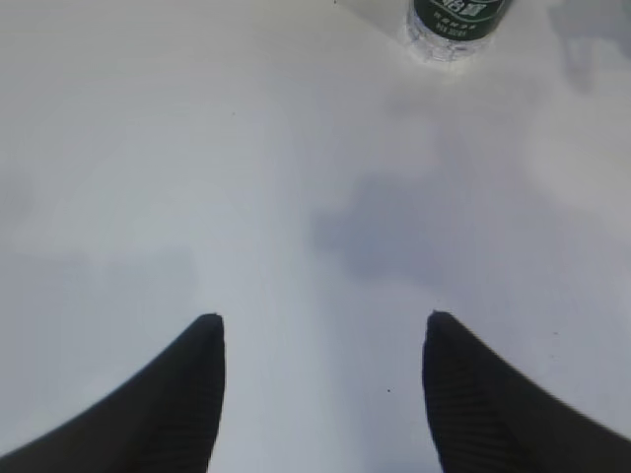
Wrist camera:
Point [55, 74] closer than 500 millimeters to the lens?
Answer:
Yes
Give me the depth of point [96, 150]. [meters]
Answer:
Point [96, 150] sits about 0.305 meters away.
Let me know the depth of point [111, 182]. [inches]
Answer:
It's about 11.9 inches away.
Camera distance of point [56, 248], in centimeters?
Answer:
The depth is 29.0 centimeters.
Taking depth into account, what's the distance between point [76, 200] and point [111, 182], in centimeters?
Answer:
My estimate is 2.3 centimeters.
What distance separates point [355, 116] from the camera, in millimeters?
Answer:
The camera is 319 millimeters from point [355, 116].
